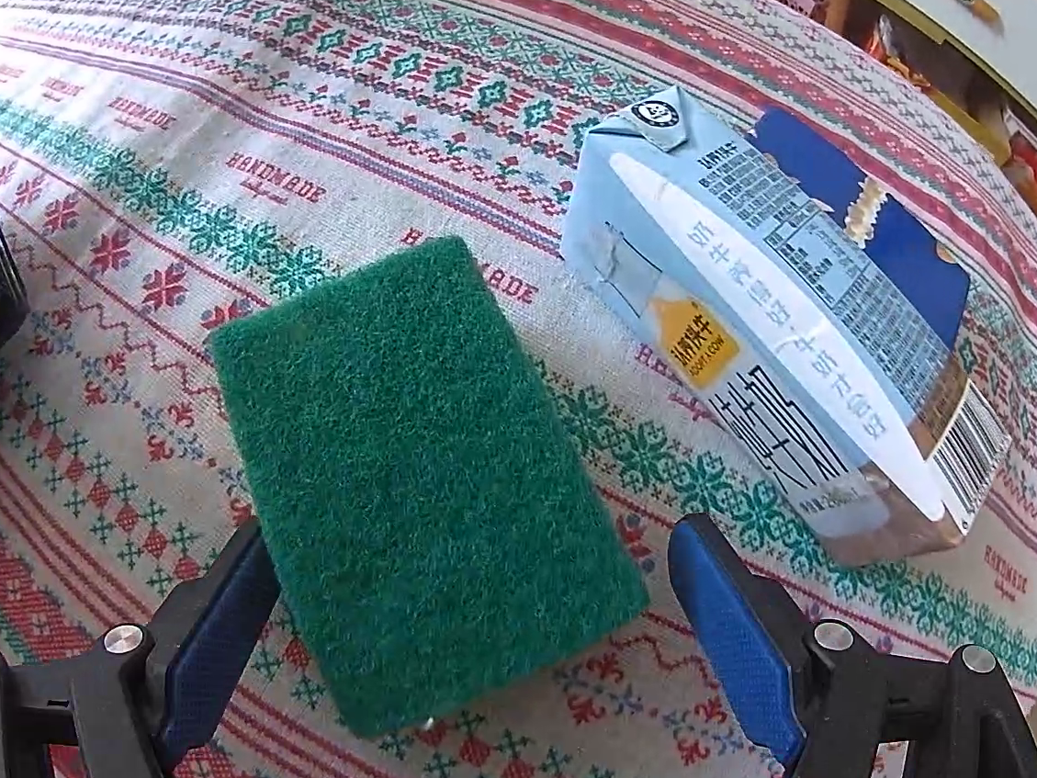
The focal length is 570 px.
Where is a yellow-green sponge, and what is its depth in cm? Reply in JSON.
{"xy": [446, 552], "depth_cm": 9.0}
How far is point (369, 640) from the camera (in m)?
0.083
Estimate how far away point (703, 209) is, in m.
0.089
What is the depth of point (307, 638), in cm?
8.3
